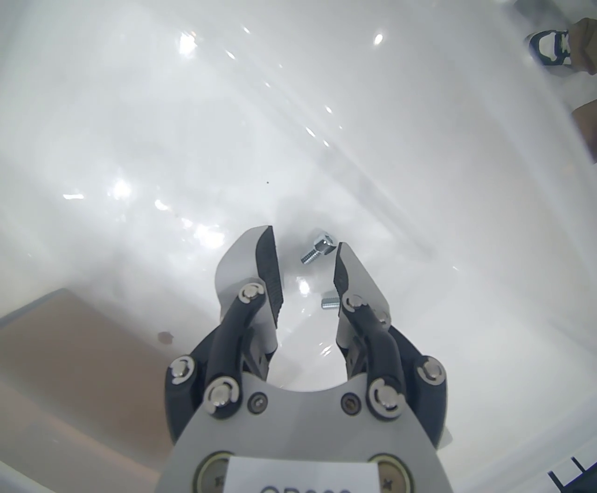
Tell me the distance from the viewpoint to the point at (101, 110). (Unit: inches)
4.3 in

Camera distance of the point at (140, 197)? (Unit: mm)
126 mm

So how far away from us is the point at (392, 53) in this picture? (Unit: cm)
10.4 cm

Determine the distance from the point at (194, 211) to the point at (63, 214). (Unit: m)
0.084 m

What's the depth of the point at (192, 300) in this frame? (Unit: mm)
151 mm

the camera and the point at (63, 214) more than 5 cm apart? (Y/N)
Y

